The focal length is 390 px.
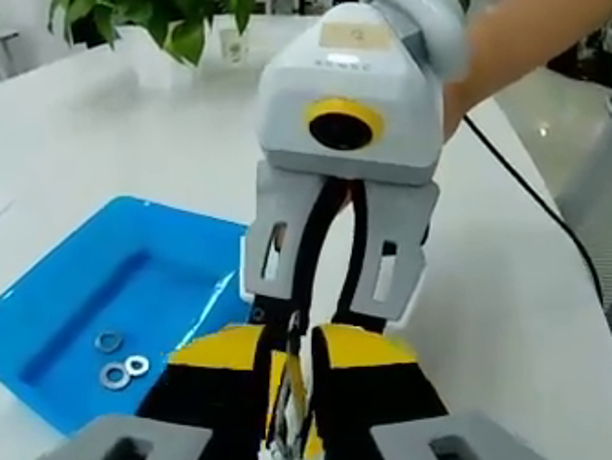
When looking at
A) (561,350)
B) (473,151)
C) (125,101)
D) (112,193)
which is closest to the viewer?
(561,350)

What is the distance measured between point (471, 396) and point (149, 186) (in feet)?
1.148

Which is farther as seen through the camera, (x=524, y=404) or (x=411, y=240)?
(x=524, y=404)

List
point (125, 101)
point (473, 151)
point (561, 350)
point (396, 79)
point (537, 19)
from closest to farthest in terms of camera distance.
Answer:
point (396, 79), point (537, 19), point (561, 350), point (473, 151), point (125, 101)

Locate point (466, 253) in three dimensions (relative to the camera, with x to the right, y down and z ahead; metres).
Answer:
(0.134, 0.024, 0.308)

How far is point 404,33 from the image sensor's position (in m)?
0.123

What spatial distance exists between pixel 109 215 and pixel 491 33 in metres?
0.287

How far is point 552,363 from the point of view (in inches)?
8.32

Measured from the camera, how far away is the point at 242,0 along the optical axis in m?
0.558

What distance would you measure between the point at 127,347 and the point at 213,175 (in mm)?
228

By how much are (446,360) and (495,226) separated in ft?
0.543

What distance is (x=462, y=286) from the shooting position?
278 millimetres

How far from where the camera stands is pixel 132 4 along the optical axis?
1.584ft

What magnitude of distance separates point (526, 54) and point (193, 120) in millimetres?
453

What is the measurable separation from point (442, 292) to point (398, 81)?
199 mm

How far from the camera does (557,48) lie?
198 mm

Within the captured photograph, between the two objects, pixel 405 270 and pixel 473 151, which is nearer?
pixel 405 270

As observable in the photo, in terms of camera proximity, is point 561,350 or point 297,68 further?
point 561,350

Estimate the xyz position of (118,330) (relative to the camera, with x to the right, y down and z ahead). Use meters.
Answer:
(-0.122, 0.072, 0.231)

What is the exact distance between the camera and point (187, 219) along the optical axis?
0.259 metres

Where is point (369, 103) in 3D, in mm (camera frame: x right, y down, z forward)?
(21, -40, 120)

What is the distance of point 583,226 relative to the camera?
33.1 centimetres

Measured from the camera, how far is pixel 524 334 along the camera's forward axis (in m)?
0.235
